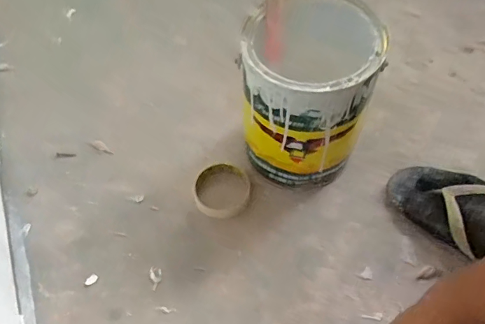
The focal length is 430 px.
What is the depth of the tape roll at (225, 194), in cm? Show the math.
Endpoints: (192, 191), (251, 191)
True span ≈ 8.4 cm
Span in pixels = 251 - 192 = 59 px
Depth = focal length · true span / span in pixels = 430 · 8.4 / 59 = 61.2 cm
